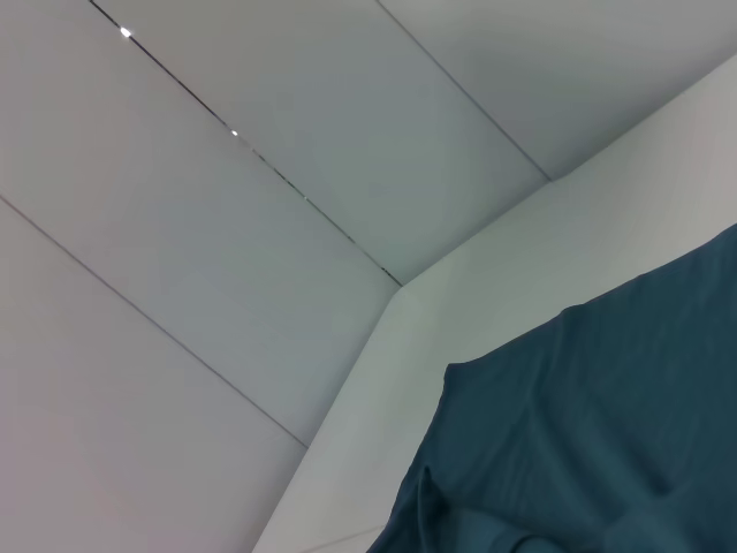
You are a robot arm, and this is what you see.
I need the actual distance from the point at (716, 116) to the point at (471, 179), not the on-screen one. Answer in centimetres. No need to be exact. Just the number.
44
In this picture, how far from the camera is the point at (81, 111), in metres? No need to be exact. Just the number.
1.11
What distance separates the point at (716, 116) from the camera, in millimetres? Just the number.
769
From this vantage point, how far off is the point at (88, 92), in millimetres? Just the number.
1126
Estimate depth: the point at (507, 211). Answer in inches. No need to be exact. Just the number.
46
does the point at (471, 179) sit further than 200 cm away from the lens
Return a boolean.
False
